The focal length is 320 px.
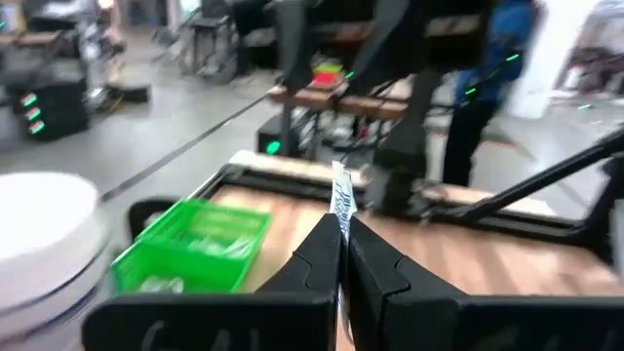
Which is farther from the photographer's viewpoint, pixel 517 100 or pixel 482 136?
pixel 517 100

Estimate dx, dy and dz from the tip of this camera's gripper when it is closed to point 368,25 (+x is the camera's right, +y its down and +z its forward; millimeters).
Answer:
(29, -129, 116)

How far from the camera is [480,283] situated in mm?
498

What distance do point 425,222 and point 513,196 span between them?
6.68 inches

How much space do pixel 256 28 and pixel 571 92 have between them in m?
5.885

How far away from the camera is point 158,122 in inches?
144.69

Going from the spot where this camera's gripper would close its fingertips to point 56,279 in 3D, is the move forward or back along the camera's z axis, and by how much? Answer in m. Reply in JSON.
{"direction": "forward", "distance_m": 0.072}

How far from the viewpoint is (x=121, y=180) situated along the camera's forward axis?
2460mm

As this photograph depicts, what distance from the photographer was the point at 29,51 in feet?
10.191

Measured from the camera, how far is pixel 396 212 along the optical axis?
645 mm

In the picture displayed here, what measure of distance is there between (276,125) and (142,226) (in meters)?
2.115

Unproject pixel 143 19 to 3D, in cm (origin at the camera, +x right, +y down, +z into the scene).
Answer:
(-268.5, -251.8, 493.4)

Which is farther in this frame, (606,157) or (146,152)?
(146,152)

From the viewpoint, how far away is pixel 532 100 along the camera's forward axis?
4537 millimetres

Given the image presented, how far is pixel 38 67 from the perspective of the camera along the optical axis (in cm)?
296.0

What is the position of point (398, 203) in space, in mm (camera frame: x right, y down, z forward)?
(169, 49, 638)

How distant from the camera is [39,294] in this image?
17.7cm

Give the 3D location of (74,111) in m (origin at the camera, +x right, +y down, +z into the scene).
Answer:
(-2.415, -0.677, 3.153)

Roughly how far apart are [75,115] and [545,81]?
5840mm

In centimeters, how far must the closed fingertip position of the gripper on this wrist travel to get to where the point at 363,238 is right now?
2.5

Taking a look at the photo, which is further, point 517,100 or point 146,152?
point 517,100

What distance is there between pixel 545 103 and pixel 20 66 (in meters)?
6.257

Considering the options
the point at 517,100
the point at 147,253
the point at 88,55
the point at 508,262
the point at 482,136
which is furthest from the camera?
the point at 517,100

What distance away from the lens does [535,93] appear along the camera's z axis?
176.60 inches

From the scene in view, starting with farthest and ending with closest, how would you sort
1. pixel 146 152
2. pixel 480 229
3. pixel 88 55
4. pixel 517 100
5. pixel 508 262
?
pixel 517 100, pixel 88 55, pixel 146 152, pixel 480 229, pixel 508 262

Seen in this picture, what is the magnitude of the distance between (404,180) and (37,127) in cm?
365.9

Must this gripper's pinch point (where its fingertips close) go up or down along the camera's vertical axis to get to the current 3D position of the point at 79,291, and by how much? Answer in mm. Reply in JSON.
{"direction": "down", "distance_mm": 52}
